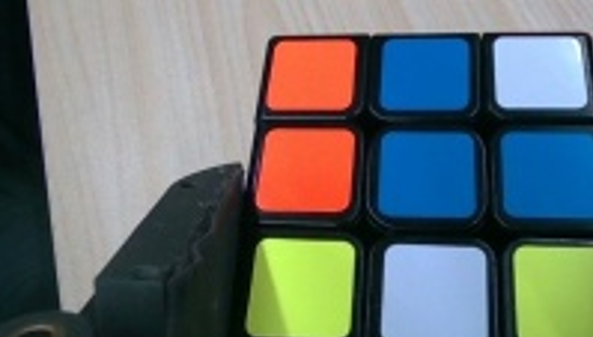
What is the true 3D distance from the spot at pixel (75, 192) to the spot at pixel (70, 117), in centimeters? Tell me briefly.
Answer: distance from the spot at pixel (75, 192) to the spot at pixel (70, 117) is roughly 2.4 centimetres
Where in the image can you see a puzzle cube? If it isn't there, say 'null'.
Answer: (430, 201)
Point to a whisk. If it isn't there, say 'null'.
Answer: null
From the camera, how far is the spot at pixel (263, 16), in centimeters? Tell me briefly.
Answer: In this image, the depth of the spot at pixel (263, 16) is roughly 19.2 centimetres.
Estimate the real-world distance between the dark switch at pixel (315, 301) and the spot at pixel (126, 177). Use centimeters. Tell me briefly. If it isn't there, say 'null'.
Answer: null
